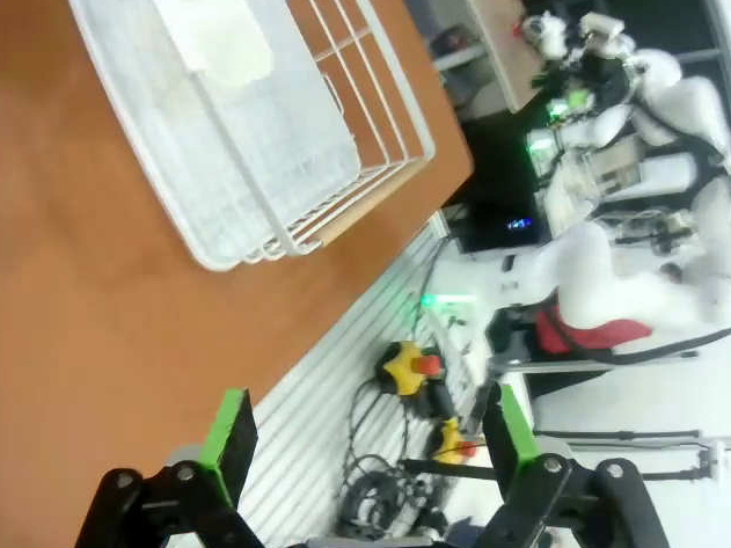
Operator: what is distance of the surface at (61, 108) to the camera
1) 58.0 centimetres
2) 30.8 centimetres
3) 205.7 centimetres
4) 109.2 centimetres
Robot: 2
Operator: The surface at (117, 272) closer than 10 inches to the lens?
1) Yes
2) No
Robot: 2
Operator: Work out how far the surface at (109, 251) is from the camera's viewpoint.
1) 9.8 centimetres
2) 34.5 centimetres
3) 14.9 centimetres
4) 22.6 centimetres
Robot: 2
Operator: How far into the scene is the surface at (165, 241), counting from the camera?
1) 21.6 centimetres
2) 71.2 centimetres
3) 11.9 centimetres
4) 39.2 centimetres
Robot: 4
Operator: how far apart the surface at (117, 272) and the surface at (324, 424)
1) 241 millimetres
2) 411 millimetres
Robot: 2
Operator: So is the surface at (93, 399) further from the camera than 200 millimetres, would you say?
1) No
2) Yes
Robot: 2
